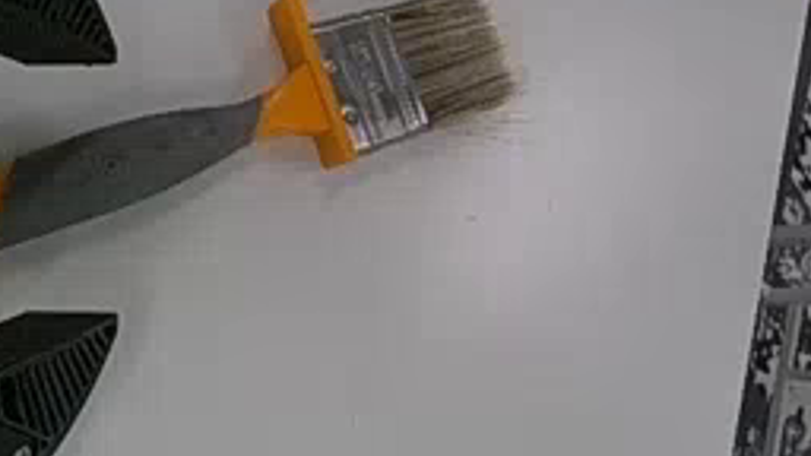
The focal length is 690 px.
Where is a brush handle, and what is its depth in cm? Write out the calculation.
Location: (83, 178)
Edges: (48, 146), (74, 224)
Apparent size = sqrt((74 - 48)^2 + (224 - 146)^2) = 82 px
Physical size ≈ 2.3 cm
Distance from the camera = focal length * physical size / apparent size = 690 * 2.3 / 82 = 19.4 cm
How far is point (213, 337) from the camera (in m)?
0.222
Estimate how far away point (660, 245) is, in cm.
33.7
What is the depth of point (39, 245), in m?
0.200
